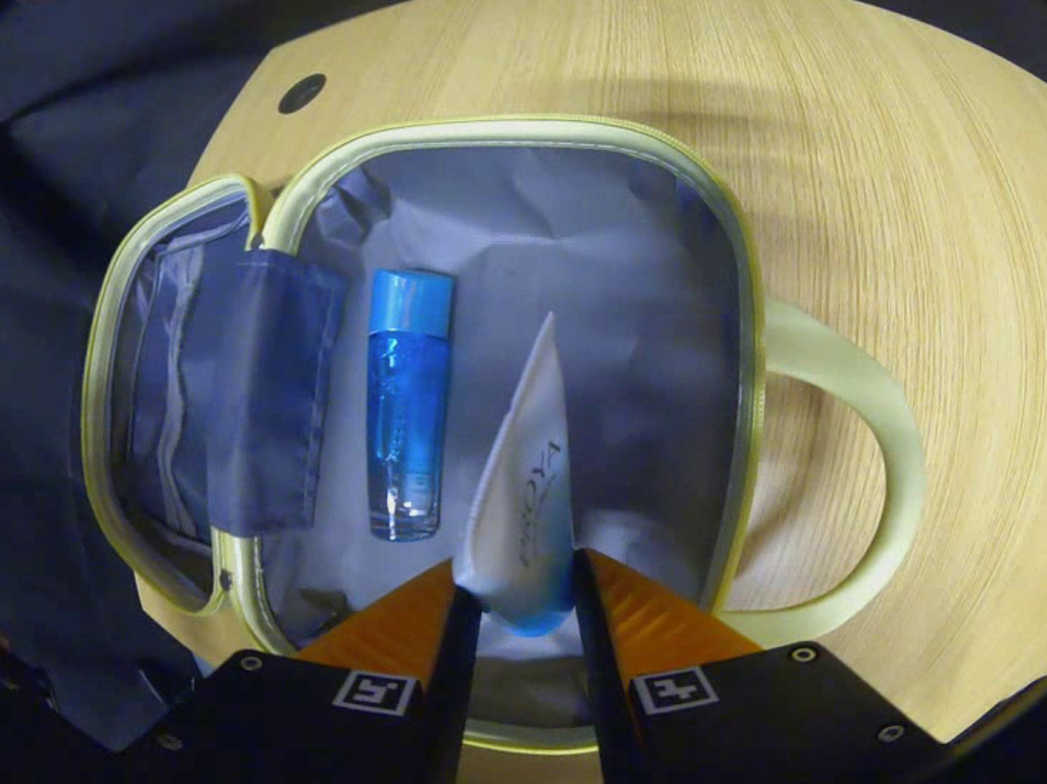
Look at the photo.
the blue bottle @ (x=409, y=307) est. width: 0.04 metres
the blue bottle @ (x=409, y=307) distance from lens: 0.21 metres
